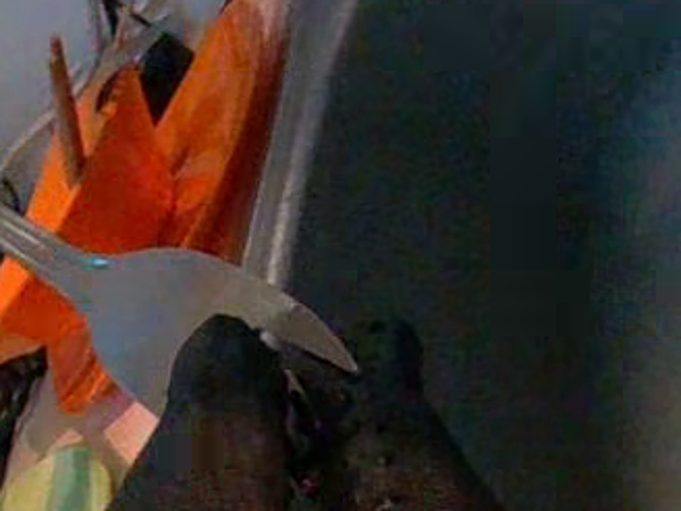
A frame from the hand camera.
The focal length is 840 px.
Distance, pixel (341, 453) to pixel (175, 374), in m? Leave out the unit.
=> 0.021
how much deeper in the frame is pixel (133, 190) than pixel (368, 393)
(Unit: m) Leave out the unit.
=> 0.295
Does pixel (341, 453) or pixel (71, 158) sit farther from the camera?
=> pixel (71, 158)
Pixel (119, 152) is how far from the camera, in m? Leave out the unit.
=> 0.362
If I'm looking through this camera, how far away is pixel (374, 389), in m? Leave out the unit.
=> 0.081
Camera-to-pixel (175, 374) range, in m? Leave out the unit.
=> 0.085
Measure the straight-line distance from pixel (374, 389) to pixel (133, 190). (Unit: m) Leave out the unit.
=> 0.314
